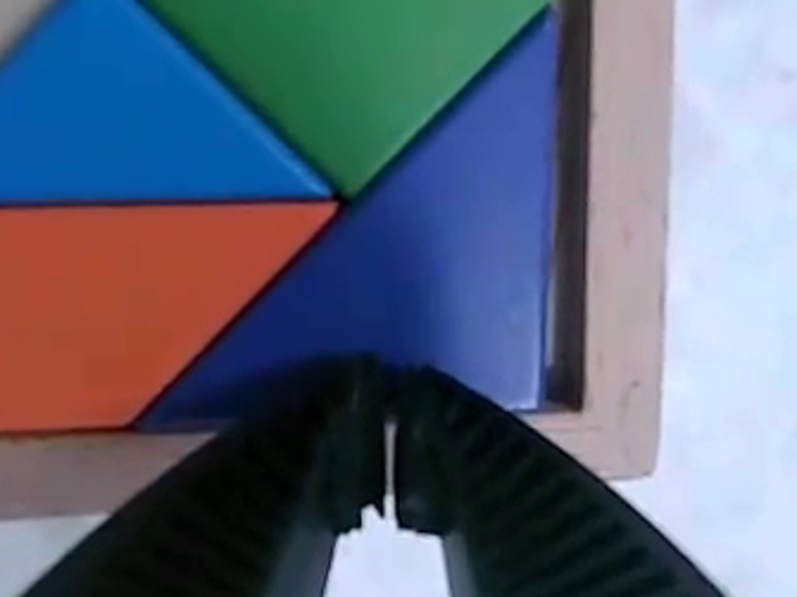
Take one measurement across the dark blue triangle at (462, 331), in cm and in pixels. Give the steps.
Real span ≈ 3.3 cm
Edges: (342, 211), (539, 408)
Apparent span = √((539 − 342)² + (408 − 211)²) = 279 px
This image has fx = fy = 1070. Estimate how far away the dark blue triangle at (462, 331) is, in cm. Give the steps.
Depth = focal length × real span ÷ apparent span = 1070 × 3.3 ÷ 279 = 12.7 cm
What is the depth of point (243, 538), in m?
0.10
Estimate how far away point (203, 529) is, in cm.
9.9
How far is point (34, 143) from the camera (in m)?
0.11
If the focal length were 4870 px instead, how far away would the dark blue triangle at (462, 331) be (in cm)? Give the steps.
Depth = focal length × real span ÷ apparent span = 4870 × 3.3 ÷ 279 = 57.6 cm
